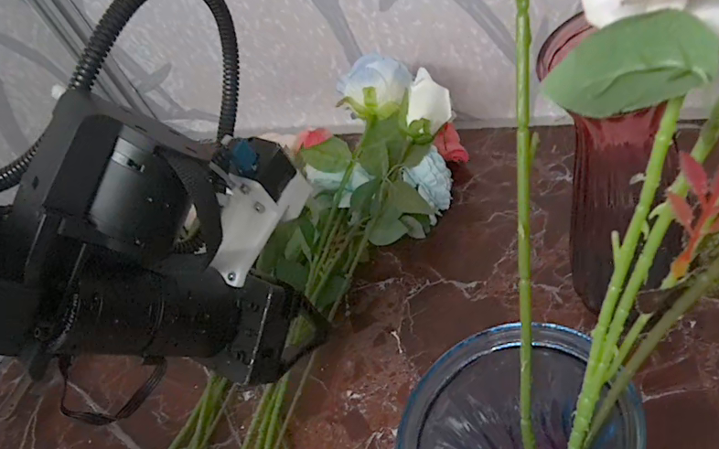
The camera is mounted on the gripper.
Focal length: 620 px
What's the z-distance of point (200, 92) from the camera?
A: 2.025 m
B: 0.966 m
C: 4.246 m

B

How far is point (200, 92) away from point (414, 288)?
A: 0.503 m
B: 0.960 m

A

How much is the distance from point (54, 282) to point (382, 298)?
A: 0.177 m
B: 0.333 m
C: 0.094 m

B

